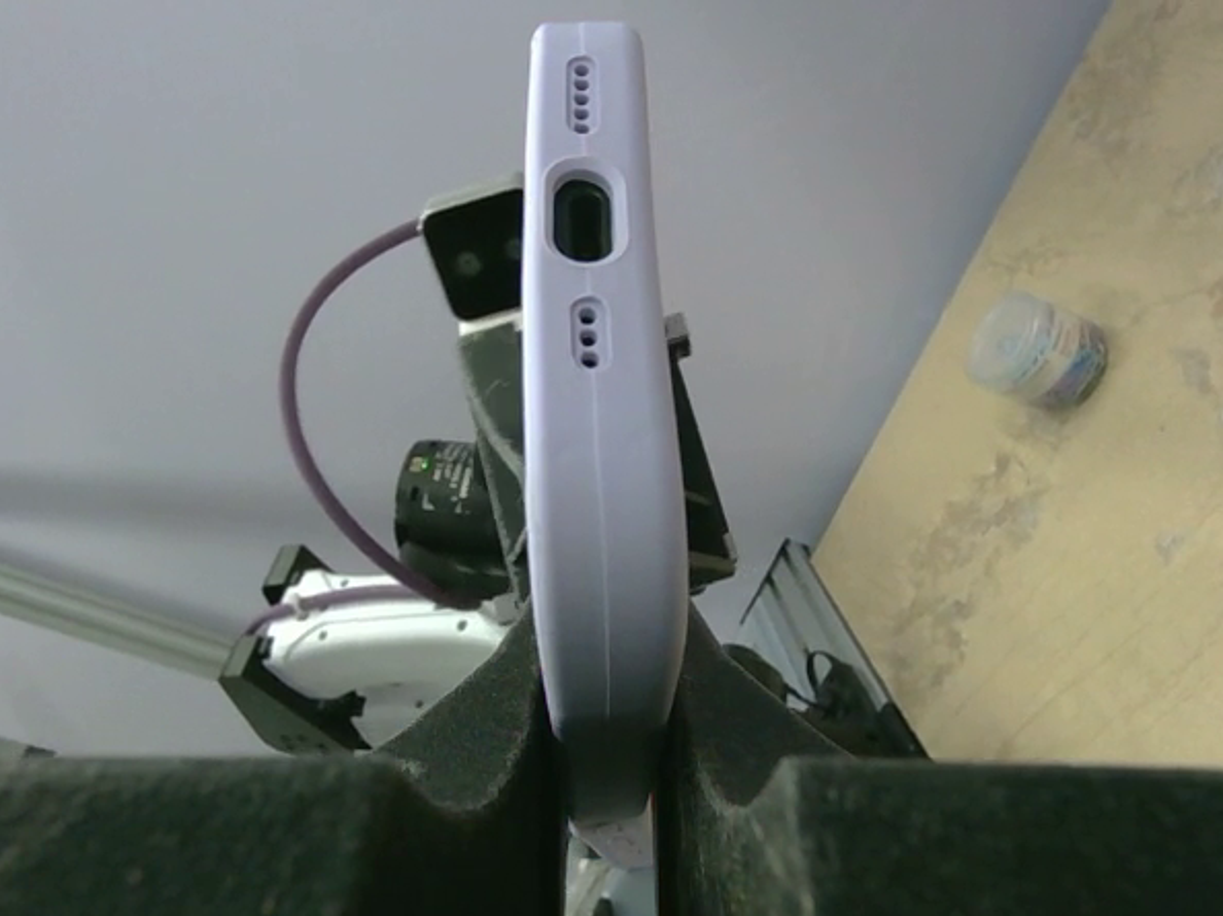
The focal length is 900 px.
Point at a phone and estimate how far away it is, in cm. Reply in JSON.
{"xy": [608, 560], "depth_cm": 7.9}
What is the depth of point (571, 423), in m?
0.082
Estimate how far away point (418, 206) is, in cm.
69.5
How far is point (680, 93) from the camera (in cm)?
67.9
